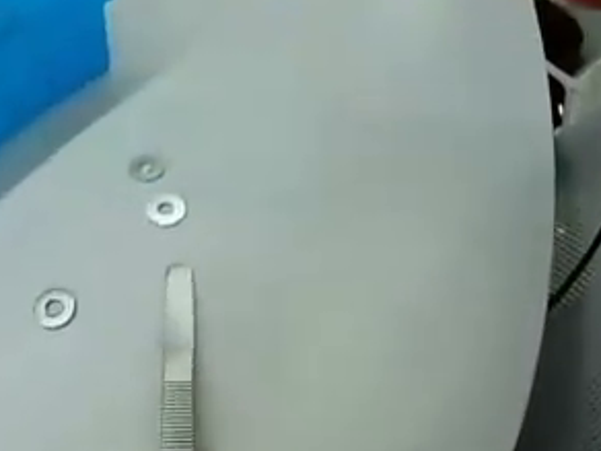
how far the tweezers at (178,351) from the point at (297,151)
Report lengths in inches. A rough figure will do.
~5 in
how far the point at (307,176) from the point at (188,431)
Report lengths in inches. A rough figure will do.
~5 in
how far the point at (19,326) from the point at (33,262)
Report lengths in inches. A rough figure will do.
~1 in
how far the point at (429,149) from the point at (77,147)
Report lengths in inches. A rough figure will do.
~7 in
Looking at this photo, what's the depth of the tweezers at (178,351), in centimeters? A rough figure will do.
~14 cm
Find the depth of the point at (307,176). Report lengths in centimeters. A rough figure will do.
~20 cm
